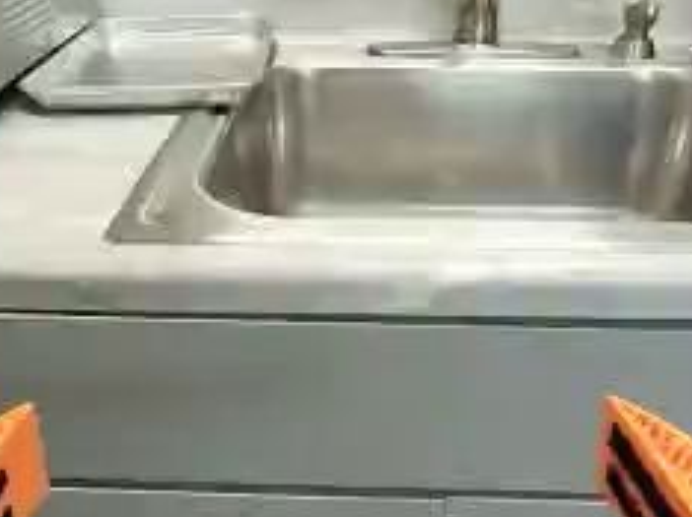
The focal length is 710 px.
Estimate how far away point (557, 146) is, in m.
0.865
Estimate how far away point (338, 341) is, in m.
0.466
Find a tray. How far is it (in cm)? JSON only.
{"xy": [199, 48], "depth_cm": 89.4}
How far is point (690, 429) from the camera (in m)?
0.491
